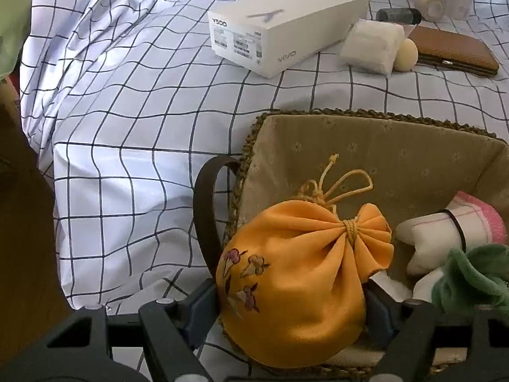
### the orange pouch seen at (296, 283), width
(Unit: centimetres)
The orange pouch seen at (296, 283): about 8.8 cm.

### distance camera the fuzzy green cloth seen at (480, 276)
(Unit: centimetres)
The depth is 16.5 cm.

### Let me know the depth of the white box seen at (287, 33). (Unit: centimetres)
That's 28.4 cm.

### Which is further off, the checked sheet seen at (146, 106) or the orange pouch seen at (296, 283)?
The checked sheet lies farther out.

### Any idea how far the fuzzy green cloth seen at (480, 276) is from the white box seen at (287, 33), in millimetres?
~263 mm

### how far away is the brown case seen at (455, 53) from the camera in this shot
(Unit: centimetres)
Its depth is about 31.9 cm.

